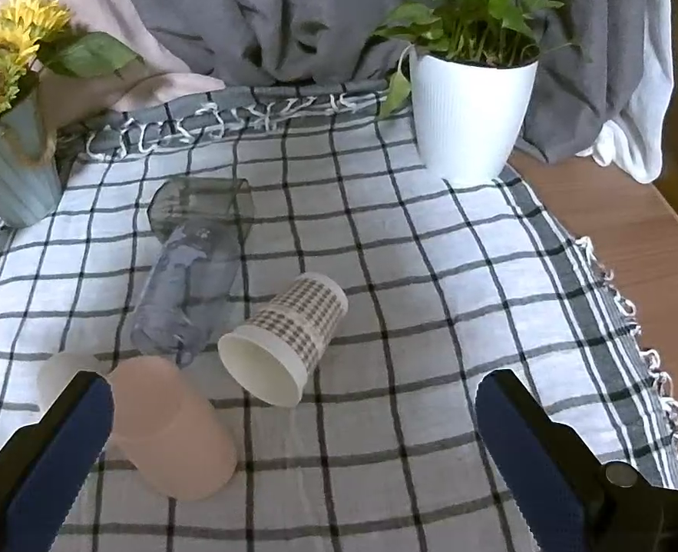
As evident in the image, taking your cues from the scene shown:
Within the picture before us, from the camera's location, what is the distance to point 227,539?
289mm

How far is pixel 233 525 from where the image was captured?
29.6cm

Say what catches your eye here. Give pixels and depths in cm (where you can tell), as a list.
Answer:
- checked paper cup (283,337): 32.6 cm
- dark glass tumbler (199,203)
- clear plastic cup (185,291)
- checked cloth (364,483): 31.7 cm
- pink cup (176,433): 24.7 cm
- white potted plant (471,99): 43.1 cm

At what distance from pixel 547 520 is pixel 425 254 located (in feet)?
1.286

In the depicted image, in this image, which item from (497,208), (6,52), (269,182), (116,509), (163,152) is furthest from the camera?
(163,152)

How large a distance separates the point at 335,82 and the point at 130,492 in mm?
546

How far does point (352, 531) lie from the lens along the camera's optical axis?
0.963 feet

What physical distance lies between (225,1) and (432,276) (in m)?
0.401

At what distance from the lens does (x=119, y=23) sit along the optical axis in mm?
514

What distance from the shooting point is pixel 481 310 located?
41.1cm

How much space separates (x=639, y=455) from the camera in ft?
1.007

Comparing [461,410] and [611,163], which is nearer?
[461,410]

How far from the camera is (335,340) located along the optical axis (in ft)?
1.308

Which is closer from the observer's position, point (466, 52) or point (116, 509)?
point (116, 509)

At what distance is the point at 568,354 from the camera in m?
0.376

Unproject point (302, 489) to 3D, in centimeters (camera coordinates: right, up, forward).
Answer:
(-2.3, -15.3, 31.5)

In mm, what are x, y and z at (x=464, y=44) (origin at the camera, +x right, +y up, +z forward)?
(138, 241, 445)

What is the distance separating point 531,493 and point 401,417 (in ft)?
0.902
